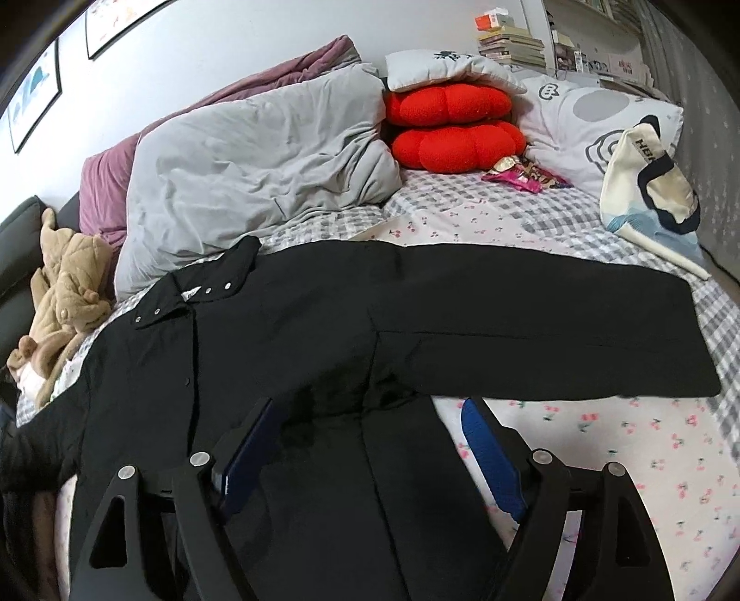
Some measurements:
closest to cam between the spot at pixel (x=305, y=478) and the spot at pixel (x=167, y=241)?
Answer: The spot at pixel (x=305, y=478).
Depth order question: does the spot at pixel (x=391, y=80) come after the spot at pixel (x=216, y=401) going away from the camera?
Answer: Yes.
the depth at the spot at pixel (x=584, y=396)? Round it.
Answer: Approximately 17 cm.
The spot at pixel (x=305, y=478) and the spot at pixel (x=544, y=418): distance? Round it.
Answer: Approximately 19 cm.
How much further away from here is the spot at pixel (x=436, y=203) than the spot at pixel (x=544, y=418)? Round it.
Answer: Approximately 31 cm.
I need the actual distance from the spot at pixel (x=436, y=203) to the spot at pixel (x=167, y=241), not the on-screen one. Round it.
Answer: Approximately 59 cm.
